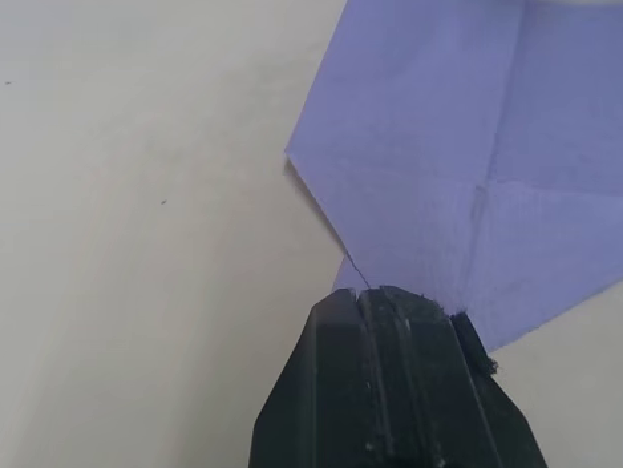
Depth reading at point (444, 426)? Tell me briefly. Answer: Point (444, 426) sits about 56 mm away.
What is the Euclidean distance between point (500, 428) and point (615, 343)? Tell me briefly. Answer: Around 49 mm.
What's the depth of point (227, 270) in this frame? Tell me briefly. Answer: Roughly 113 mm from the viewpoint.
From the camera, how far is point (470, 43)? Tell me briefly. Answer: The depth is 125 mm.
